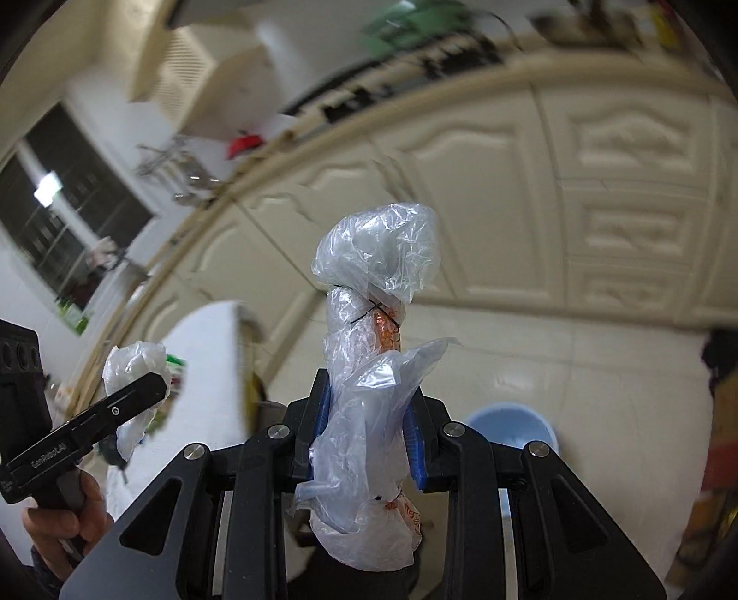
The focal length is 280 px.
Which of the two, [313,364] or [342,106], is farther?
[313,364]

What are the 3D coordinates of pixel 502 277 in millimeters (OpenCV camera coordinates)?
(446, -82, 821)

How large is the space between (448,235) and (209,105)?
167.0 cm

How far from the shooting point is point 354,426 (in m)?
0.08

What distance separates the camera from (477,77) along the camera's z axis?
1.254 feet

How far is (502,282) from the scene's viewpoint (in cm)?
84.3

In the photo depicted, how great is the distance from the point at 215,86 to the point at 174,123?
43.6 centimetres

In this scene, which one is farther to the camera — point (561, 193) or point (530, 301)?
point (530, 301)

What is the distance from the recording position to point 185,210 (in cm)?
146.9

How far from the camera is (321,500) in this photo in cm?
6.5

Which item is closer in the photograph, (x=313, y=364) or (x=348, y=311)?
(x=348, y=311)

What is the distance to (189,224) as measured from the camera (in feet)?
4.75

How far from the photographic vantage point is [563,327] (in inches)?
31.27

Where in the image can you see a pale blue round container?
(512, 429)

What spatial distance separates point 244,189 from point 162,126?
103.9cm

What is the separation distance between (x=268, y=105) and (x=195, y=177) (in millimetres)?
651

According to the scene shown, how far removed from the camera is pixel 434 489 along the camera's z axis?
0.209ft

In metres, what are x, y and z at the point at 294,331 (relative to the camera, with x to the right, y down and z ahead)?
(-0.361, 0.150, 1.495)
